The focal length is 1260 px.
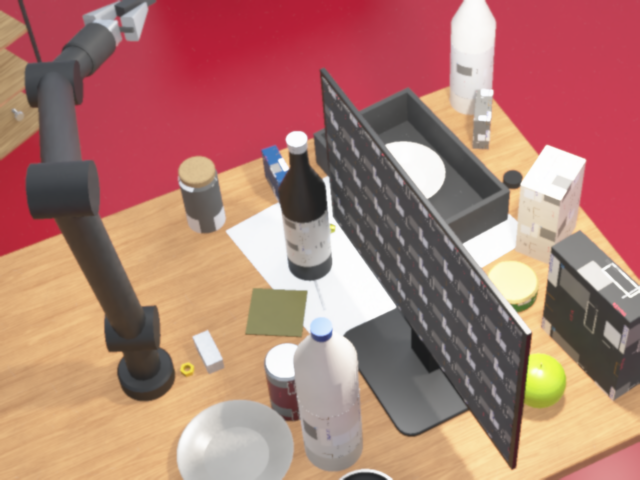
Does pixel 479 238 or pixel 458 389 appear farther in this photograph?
pixel 479 238

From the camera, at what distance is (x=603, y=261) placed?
1824 millimetres

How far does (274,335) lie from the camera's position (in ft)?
6.65

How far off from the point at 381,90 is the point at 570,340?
1542 millimetres

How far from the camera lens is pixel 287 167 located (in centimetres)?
216.2

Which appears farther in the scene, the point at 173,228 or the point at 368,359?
the point at 173,228

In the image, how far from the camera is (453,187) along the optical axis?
2.20 m

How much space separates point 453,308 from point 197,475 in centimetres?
47.4

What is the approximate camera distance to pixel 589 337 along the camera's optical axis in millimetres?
1881

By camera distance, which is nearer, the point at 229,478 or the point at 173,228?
the point at 229,478

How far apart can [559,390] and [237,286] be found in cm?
56.0

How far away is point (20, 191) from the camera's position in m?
3.21

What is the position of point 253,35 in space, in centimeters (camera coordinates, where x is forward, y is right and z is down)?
(353.2, -18.6, -57.1)

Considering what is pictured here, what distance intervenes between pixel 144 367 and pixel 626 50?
6.450 feet

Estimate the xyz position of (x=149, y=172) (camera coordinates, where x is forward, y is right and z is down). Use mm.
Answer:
(3229, -435, -172)

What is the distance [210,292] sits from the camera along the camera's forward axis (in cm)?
209.4

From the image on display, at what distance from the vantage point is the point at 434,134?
2231 millimetres

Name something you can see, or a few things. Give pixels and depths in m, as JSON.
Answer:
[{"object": "can", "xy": [516, 284], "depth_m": 2.021}, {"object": "box", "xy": [594, 313], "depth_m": 1.832}]
